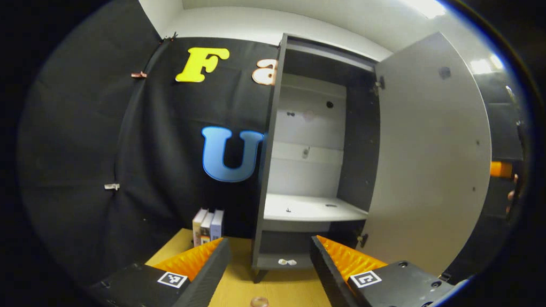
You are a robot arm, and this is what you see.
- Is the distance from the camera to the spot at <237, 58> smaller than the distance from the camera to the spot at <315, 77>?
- no
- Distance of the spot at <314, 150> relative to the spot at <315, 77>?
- 38.7cm
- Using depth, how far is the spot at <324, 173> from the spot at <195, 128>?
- 66.5cm
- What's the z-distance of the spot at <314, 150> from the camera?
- 71.0cm
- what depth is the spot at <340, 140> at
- 74.9cm
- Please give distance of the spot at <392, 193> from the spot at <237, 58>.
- 106.6cm
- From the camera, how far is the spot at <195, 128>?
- 79.0cm
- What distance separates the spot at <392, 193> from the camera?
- 37.4cm
